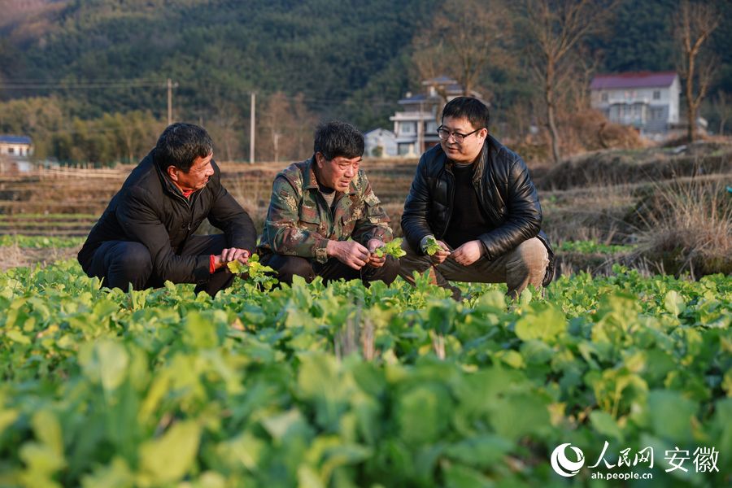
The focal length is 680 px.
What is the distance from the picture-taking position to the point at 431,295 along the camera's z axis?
2619mm

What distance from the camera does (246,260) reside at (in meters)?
3.83

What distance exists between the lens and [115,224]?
4.66 meters

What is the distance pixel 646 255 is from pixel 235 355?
6957 millimetres

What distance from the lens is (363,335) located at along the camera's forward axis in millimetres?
1768

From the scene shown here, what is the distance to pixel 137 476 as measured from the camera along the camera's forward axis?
3.27ft

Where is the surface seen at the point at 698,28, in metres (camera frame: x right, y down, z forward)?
(12.68, -8.24, 25.83)

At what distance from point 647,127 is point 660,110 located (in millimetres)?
5719

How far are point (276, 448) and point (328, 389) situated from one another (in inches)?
5.9

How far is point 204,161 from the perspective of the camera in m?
4.16

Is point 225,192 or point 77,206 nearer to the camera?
point 225,192

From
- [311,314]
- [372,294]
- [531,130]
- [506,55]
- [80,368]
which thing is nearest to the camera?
[80,368]

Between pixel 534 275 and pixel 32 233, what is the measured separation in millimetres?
20343

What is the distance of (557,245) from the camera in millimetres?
9688

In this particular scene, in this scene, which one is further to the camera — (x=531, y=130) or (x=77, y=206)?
(x=531, y=130)

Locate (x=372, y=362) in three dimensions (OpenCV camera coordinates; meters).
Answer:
(0.02, 0.26, 1.51)

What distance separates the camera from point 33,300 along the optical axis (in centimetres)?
227

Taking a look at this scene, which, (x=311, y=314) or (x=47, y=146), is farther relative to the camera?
(x=47, y=146)

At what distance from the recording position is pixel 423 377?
50.9 inches

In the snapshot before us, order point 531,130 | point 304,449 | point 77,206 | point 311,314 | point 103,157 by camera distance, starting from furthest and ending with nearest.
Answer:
1. point 103,157
2. point 531,130
3. point 77,206
4. point 311,314
5. point 304,449

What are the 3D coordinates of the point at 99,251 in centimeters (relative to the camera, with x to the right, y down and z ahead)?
(-177, 5, 449)

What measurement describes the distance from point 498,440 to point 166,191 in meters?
3.63

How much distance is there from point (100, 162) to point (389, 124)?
1074 inches
